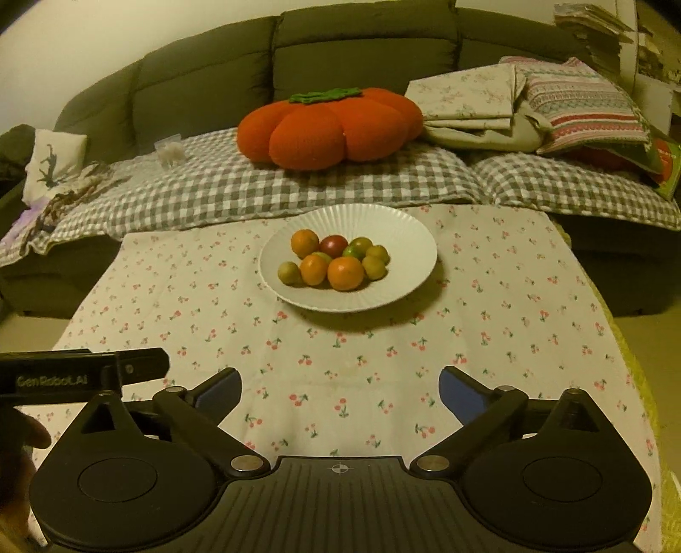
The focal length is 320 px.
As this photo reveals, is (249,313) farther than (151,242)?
No

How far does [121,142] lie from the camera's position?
91.5 centimetres

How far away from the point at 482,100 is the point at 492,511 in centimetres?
72.8

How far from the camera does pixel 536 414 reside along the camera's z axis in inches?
3.04

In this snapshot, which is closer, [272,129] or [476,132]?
[272,129]

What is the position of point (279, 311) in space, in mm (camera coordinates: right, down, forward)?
(-71, 19, 364)

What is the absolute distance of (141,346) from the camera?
0.345 meters

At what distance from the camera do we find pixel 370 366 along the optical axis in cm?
29.9

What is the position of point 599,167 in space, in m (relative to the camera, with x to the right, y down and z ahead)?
(0.595, -0.292, 0.508)

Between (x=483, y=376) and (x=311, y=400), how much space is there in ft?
0.536

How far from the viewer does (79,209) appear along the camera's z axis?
0.623 metres

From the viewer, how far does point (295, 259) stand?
0.403 meters

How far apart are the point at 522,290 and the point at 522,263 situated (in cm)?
5.2

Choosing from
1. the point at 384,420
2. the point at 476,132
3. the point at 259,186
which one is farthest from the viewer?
the point at 476,132

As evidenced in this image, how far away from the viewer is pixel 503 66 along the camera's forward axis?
53.2 cm

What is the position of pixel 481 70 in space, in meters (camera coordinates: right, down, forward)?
(0.337, -0.540, 0.572)

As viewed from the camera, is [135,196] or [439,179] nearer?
[439,179]

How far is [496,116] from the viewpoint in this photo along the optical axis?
515 mm

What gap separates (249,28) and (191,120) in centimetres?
38.7

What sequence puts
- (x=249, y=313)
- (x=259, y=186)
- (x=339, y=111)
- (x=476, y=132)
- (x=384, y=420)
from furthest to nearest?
(x=476, y=132), (x=259, y=186), (x=339, y=111), (x=249, y=313), (x=384, y=420)

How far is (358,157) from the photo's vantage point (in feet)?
1.613

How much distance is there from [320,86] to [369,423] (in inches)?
37.21

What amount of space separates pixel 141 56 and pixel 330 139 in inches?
47.32
